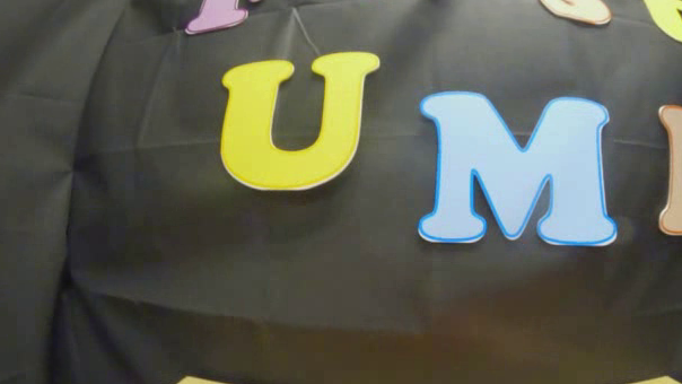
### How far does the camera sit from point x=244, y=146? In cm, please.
75.2 centimetres

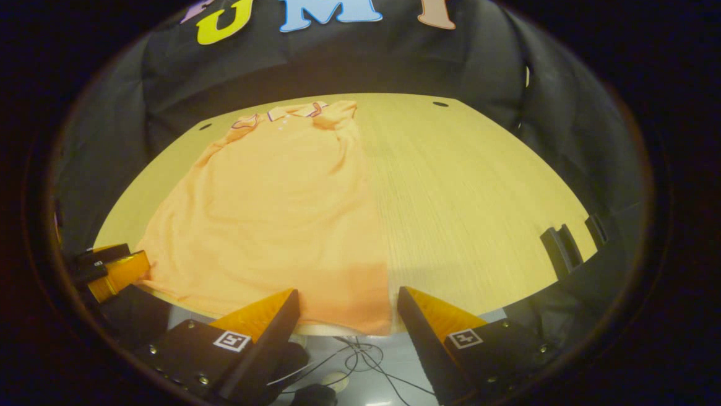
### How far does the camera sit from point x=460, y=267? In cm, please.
16.1 centimetres

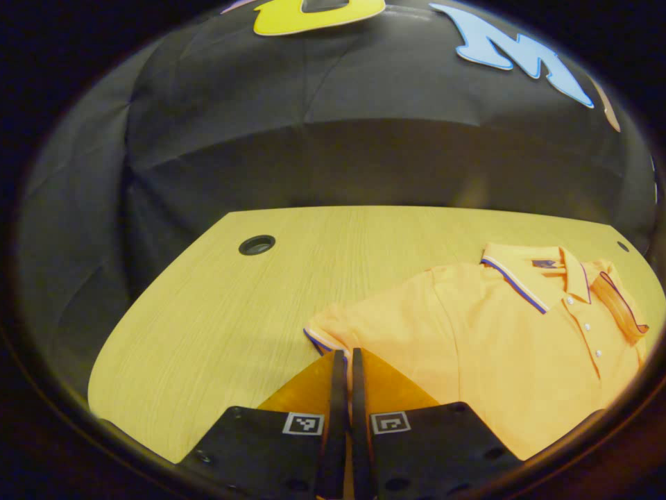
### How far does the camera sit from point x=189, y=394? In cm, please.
10.6 centimetres

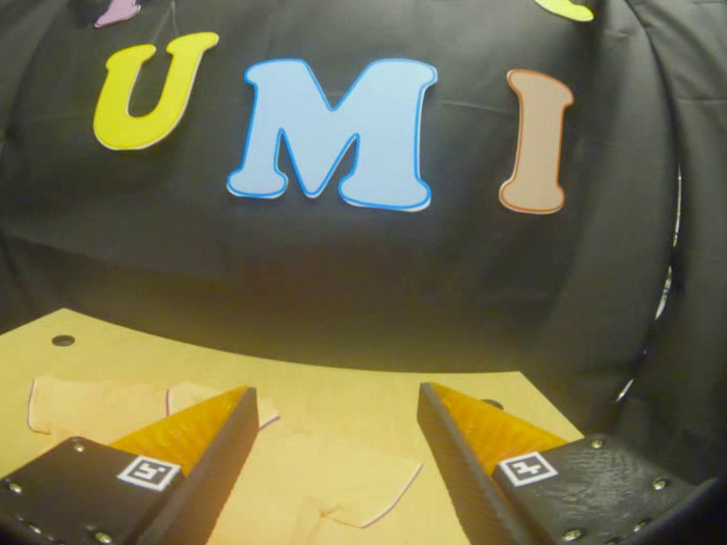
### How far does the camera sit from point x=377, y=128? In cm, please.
49.0 centimetres

